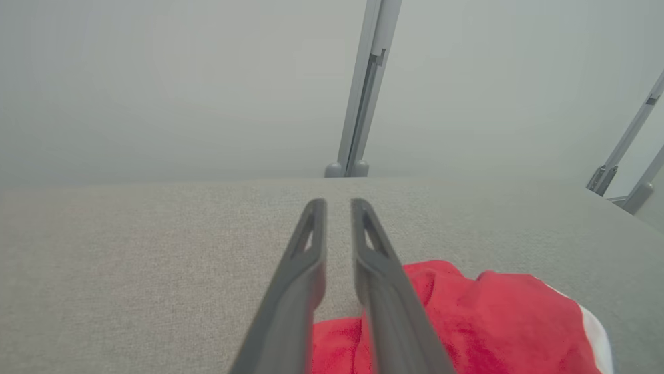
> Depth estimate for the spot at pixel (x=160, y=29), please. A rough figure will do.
Roughly 0.53m from the viewpoint.
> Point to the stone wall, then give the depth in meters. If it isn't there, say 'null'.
null
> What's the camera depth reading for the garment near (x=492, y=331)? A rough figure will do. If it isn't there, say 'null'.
That's 0.18m.
